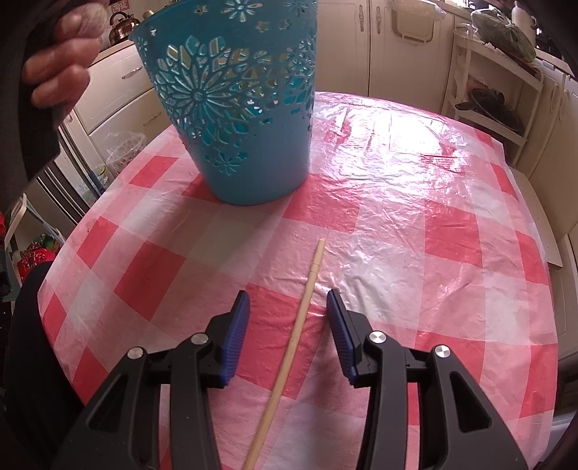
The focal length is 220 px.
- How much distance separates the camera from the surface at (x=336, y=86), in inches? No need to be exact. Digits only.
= 35
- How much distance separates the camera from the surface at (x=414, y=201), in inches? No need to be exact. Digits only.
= 6
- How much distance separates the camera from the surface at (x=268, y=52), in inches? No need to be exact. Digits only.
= 3
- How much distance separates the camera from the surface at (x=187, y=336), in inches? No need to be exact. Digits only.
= 5
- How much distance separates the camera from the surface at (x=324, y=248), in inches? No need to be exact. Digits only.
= 6
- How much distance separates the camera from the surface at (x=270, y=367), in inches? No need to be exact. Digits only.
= 4
